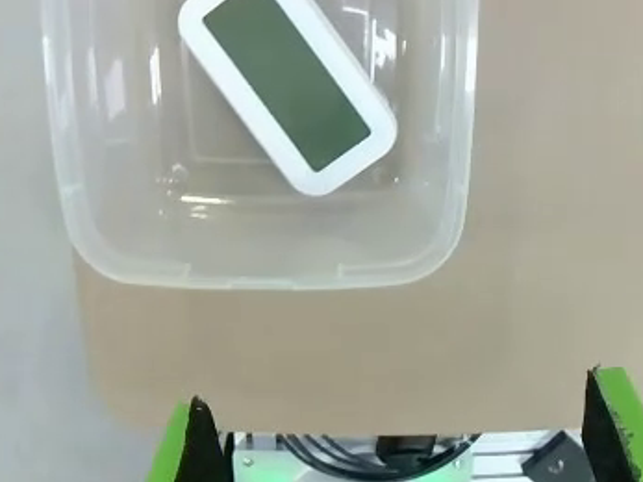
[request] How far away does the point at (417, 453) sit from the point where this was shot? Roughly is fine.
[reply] About 0.62 metres.
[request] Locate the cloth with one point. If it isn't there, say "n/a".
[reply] n/a
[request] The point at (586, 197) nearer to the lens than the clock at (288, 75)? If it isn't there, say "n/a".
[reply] No.
